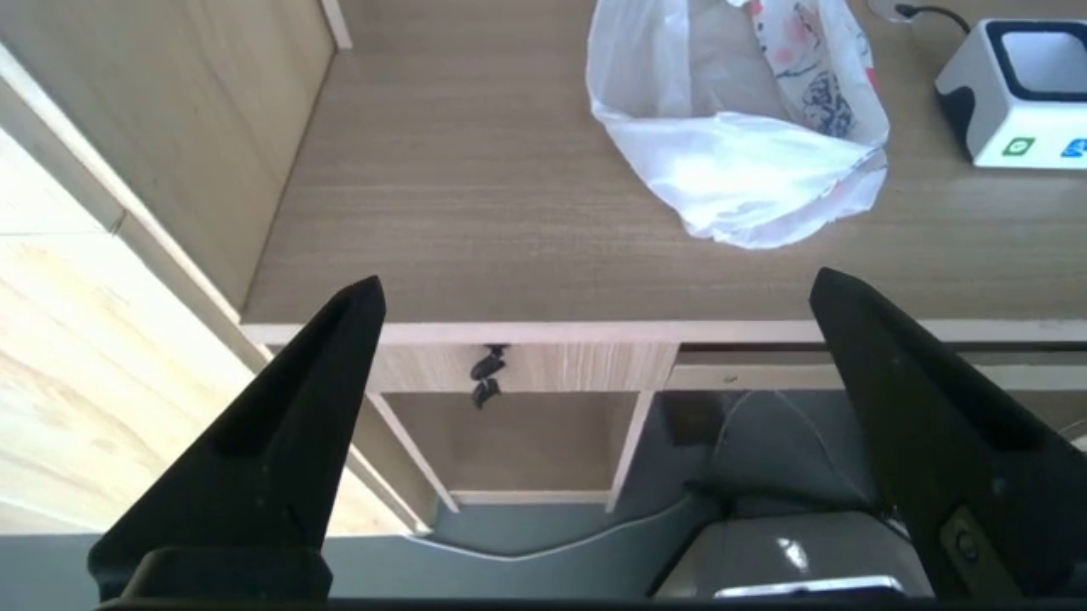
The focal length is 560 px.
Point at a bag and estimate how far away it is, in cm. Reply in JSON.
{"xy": [753, 175], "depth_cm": 37.3}
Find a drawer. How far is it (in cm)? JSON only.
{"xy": [549, 367], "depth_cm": 46.3}
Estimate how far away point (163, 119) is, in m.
0.307
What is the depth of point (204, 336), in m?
0.364
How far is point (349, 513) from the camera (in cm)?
78.2
